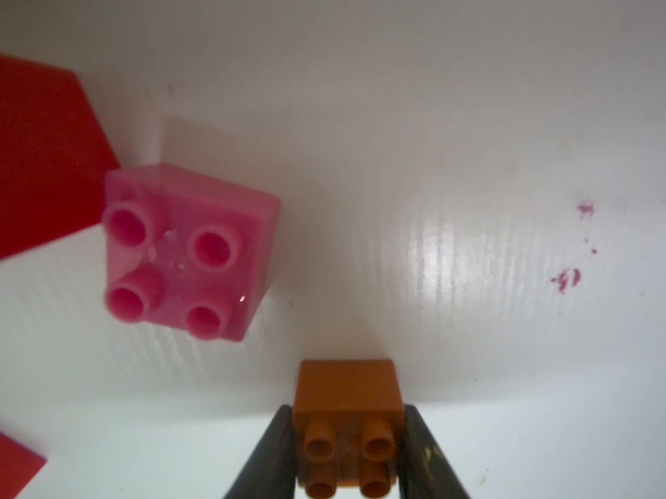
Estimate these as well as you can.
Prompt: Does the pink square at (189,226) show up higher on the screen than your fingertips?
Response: Yes.

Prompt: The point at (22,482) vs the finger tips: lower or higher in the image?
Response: Lower.

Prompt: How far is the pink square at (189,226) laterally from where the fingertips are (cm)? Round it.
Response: Left by 3cm.

